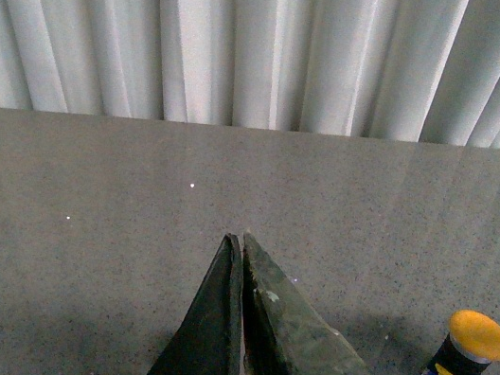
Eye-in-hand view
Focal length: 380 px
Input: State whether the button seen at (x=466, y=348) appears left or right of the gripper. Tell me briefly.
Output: Right.
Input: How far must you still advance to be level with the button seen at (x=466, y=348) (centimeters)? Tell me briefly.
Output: 7.7 centimeters or so.
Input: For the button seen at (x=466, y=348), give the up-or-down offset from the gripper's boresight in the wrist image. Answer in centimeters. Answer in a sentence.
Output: Nudge it 15.9 centimeters down.
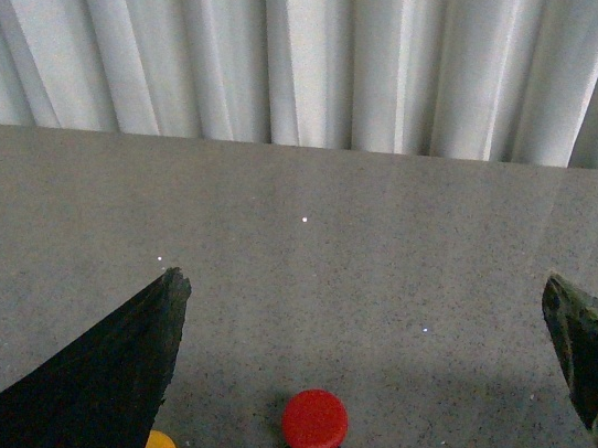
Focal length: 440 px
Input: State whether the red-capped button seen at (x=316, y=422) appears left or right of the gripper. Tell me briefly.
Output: Left.
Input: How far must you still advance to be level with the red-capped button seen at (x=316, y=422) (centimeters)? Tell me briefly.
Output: 7.4 centimeters or so.
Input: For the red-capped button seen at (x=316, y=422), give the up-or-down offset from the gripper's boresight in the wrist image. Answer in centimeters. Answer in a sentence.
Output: Nudge it 16.9 centimeters down.
